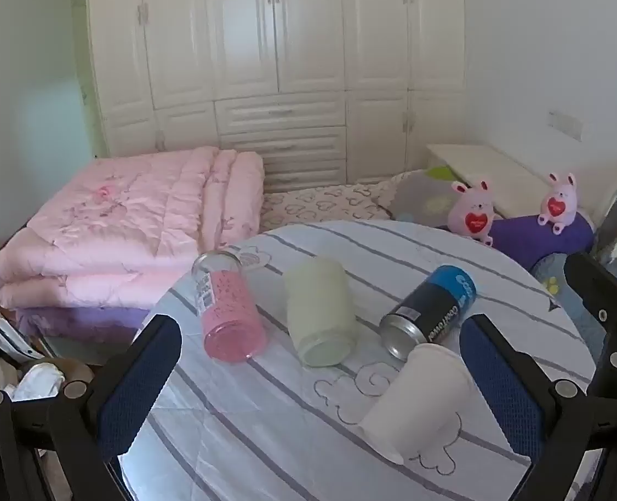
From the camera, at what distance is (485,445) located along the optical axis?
239 millimetres

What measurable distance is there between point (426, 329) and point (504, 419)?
242 millimetres

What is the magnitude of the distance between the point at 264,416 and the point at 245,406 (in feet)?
0.076

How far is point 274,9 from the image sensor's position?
1.554m

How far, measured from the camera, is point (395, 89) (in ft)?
6.080

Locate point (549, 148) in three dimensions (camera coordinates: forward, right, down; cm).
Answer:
(118.0, 108.4, -43.3)

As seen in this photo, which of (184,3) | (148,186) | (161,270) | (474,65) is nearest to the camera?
(161,270)

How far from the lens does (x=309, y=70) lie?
5.824 feet

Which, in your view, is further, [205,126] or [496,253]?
[205,126]

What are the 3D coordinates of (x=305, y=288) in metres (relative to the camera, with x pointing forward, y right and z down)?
(0.351, -0.003, 0.040)

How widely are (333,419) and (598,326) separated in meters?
0.721

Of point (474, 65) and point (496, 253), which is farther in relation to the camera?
point (474, 65)

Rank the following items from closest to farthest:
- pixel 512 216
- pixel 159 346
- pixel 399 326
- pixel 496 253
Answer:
pixel 159 346 < pixel 399 326 < pixel 496 253 < pixel 512 216

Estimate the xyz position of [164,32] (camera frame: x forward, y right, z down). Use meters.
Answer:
(1.559, -0.875, -1.265)

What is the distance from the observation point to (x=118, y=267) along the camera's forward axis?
2.768 ft

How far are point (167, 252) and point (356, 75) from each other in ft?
5.090

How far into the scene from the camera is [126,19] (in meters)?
1.466

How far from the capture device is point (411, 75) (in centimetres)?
180.1

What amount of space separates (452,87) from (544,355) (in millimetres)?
2035

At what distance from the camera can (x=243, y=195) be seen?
1255 mm

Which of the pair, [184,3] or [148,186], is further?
[184,3]

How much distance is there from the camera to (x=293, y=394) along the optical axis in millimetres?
314

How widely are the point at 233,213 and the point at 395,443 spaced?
3.332 feet
